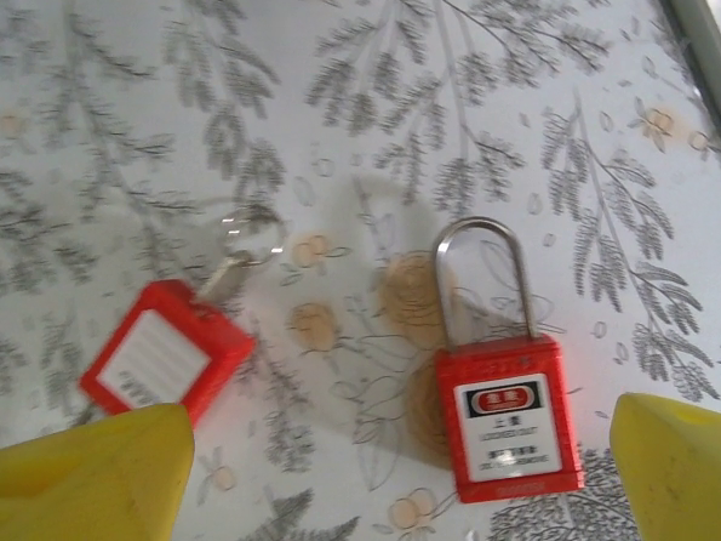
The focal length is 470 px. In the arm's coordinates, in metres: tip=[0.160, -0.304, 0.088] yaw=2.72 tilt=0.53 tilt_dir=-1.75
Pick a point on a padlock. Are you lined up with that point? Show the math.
Padlock: pixel (502, 386)
Spot straight below the gripper: (428, 360)
Gap right in the picture ≈ 0.024 m
Gap up in the picture ≈ -0.005 m
Picture right, in the arm's axes = (cos(yaw), sin(yaw)) = (cos(2.72), sin(2.72)) = (-0.912, 0.409)
Picture up, in the arm's axes = (-sin(yaw), cos(yaw)) = (-0.409, -0.912)
Move = gap right * picture right + gap up * picture up = 0.024 * (-0.912, 0.409) + (-0.005) * (-0.409, -0.912) = (-0.020, 0.014) m
Target = tip + move = (0.160, -0.304) + (-0.020, 0.014) = (0.140, -0.290) m
Length of the move = sqrt((-0.020)^2 + 0.014^2) = 0.024 m
Lined up (within 0.02 m)? 0.024 >= 0.02, so no
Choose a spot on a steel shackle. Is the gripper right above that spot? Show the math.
Steel shackle: pixel (478, 222)
Spot straight below the gripper: (428, 360)
Gap right in the picture ≈ 0.018 m
Gap up in the picture ≈ 0.046 m
Picture right, in the arm's axes = (cos(yaw), sin(yaw)) = (cos(2.72), sin(2.72)) = (-0.912, 0.409)
Picture up, in the arm's axes = (-sin(yaw), cos(yaw)) = (-0.409, -0.912)
Move = gap right * picture right + gap up * picture up = 0.018 * (-0.912, 0.409) + 0.046 * (-0.409, -0.912) = (-0.035, -0.035) m
Target = tip + move = (0.160, -0.304) + (-0.035, -0.035) = (0.125, -0.339) m
Length of the move = sqrt((-0.035)^2 + (-0.035)^2) = 0.049 m
Lined up (within 0.02 m)? 0.049 >= 0.02, so no
